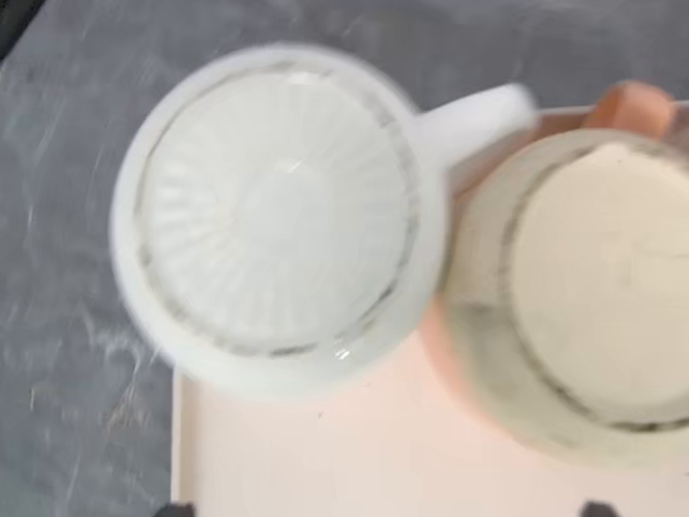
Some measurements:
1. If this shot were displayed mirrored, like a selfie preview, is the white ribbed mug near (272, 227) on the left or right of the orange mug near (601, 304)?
right
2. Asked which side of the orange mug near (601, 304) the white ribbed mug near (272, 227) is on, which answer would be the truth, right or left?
left
